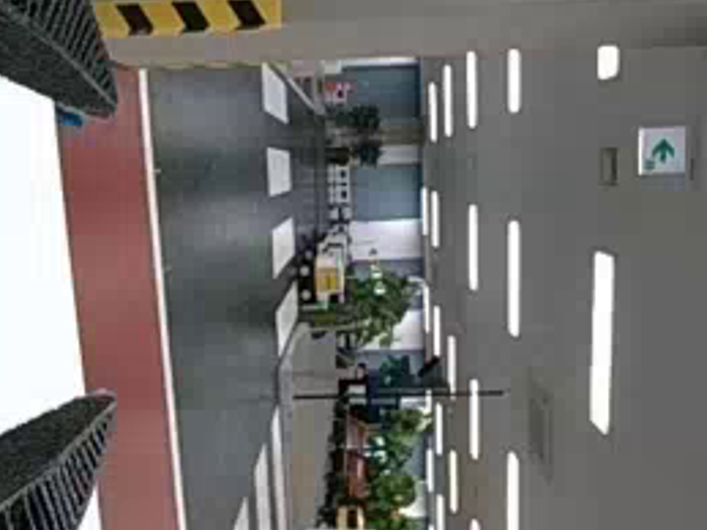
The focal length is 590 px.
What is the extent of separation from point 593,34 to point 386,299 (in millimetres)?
7310

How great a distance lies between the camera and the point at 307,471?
8452 millimetres

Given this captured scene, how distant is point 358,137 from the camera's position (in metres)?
11.69

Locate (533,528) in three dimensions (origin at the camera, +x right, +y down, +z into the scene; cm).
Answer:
(187.2, 274.4, 619.2)

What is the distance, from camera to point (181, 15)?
195.2 cm

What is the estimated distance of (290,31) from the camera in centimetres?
211.0

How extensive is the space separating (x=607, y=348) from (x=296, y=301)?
17.129 ft

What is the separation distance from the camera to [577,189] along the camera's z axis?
4619 mm

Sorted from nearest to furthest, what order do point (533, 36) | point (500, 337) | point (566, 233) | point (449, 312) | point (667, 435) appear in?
1. point (533, 36)
2. point (667, 435)
3. point (566, 233)
4. point (500, 337)
5. point (449, 312)

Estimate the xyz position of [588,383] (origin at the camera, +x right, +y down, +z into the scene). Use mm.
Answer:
(1788, 906, 4534)

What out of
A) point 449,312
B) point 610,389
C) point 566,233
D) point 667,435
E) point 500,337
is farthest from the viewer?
point 449,312

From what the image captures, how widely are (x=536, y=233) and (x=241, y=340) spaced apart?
296.1cm

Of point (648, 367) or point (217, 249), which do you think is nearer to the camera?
point (648, 367)

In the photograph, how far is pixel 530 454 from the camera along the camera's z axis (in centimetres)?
624.8

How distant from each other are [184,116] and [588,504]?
4.13m

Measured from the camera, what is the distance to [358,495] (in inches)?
416.69

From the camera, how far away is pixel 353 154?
1177.4 cm

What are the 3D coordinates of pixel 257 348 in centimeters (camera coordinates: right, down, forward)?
(-92.5, 80.3, 572.3)

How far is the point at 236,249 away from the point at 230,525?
83.08 inches

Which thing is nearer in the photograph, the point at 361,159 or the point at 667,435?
the point at 667,435

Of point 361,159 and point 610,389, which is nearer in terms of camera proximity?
point 610,389

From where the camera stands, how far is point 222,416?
428.6cm

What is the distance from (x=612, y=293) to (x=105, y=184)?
3231mm
